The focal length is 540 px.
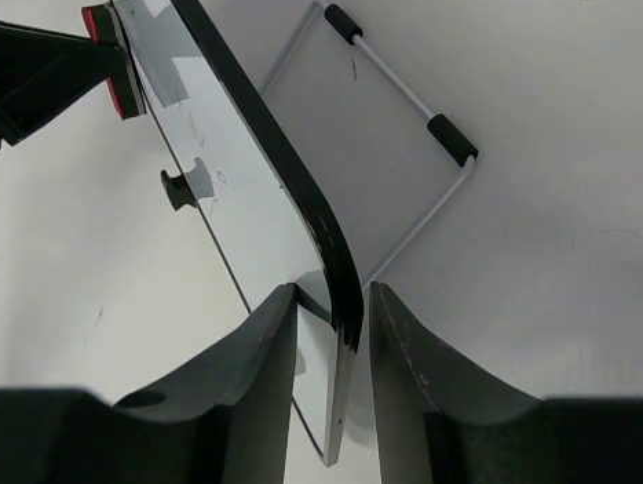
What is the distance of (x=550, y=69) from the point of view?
21.9cm

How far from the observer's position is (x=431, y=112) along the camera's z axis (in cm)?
25.7

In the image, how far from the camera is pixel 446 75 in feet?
0.832

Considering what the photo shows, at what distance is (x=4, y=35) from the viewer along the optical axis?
0.301 meters

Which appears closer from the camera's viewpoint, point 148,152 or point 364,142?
point 364,142

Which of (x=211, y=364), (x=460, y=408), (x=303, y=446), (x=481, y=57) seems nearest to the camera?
(x=460, y=408)

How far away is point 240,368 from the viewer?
3.44 inches

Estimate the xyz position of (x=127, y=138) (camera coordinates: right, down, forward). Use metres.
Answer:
(-0.175, -0.093, 0.487)

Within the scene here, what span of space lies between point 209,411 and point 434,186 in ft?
0.683

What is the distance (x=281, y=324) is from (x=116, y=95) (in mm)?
290

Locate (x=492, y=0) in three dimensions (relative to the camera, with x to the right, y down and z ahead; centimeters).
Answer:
(7.7, -10.9, 23.9)

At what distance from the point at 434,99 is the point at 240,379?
20.8 centimetres

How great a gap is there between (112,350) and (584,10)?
456mm

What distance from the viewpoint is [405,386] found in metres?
0.080

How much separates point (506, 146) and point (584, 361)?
94 millimetres

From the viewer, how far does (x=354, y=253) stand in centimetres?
28.9

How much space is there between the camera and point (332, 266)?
0.119 metres

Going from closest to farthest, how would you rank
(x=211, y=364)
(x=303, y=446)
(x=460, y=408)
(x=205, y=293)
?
(x=460, y=408) → (x=211, y=364) → (x=303, y=446) → (x=205, y=293)

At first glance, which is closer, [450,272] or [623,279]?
[623,279]

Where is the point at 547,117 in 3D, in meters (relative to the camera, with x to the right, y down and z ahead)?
(0.094, -0.051, 0.219)

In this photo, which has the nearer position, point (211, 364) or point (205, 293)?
point (211, 364)

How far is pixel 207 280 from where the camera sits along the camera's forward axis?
0.389m

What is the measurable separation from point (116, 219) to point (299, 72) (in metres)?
0.259
